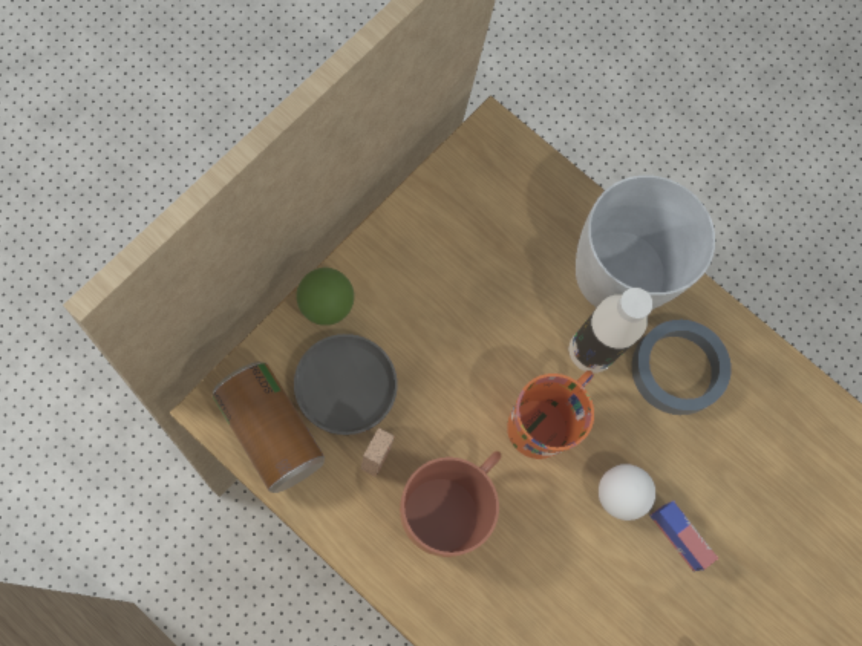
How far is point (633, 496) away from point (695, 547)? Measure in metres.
0.085
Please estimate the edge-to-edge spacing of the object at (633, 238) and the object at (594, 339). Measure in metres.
0.007
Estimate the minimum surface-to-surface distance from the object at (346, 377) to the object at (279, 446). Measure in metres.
0.008
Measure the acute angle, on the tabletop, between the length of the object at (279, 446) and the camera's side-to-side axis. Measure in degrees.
57
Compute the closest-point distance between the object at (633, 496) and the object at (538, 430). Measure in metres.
0.046
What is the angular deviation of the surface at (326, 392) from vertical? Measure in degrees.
90
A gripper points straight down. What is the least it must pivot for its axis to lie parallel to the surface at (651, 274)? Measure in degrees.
90
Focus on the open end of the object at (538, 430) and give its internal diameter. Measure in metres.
0.071
